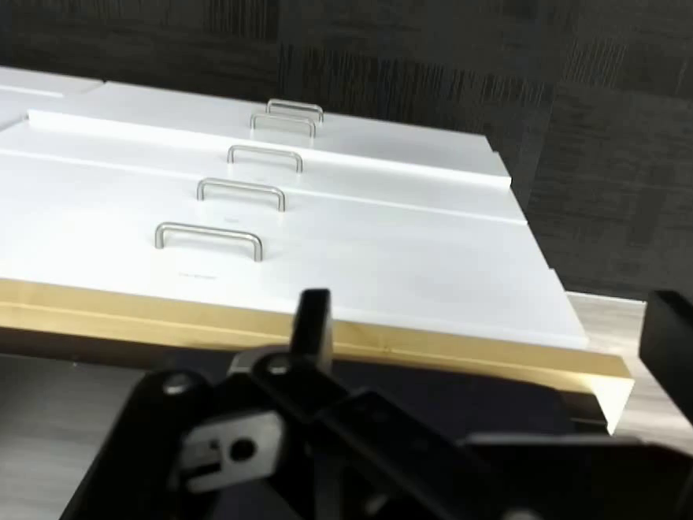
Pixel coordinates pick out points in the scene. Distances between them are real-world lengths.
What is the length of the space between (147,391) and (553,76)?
1.306 m

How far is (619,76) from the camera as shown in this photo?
1.229 meters

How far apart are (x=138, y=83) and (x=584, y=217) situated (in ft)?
3.597

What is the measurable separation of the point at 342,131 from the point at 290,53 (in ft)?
1.016

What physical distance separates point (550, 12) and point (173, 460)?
1.300 metres

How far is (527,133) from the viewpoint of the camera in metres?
1.305

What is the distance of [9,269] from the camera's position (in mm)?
558

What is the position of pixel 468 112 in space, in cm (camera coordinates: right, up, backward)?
(27.9, 33.5, -129.4)

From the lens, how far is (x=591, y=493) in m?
0.083

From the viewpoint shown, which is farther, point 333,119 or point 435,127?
point 435,127

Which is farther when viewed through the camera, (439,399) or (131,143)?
(131,143)

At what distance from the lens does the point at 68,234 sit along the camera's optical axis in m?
0.629

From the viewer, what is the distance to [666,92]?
1.237 meters

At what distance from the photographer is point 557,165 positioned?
52.51 inches

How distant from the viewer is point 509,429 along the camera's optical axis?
1.475 ft

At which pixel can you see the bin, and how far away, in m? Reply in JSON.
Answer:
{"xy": [456, 390], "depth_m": 0.480}

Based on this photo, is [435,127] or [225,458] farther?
[435,127]

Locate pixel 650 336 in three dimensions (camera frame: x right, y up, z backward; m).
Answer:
(0.082, -0.021, -0.153)
